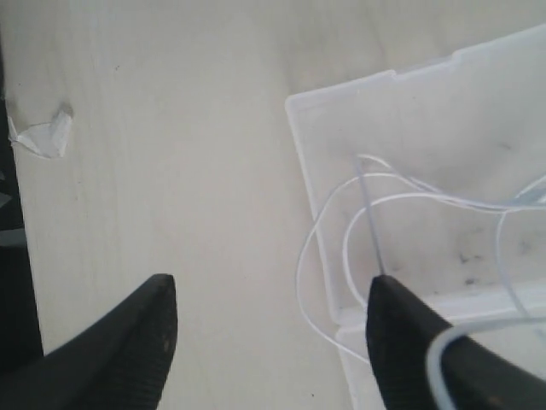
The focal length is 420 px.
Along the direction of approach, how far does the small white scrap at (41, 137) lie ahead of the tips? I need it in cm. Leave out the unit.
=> 12.0
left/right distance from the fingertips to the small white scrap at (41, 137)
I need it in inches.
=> 4.7 to the left
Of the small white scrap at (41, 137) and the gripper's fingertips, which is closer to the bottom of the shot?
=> the gripper's fingertips
